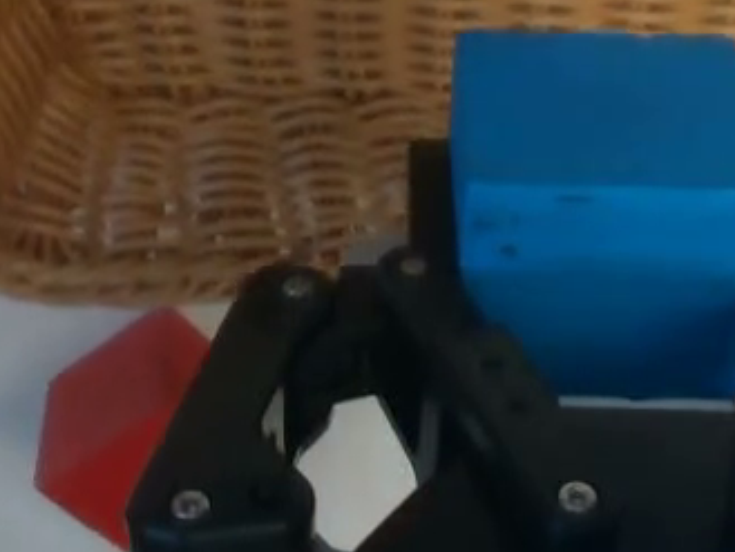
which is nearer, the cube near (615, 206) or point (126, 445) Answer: cube near (615, 206)
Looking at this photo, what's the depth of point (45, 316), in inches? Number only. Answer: 16.6
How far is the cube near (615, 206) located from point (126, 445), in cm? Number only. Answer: 24.6
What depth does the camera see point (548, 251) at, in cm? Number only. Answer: 17.9
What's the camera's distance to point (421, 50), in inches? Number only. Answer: 14.4
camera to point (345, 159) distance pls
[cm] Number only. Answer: 36.1
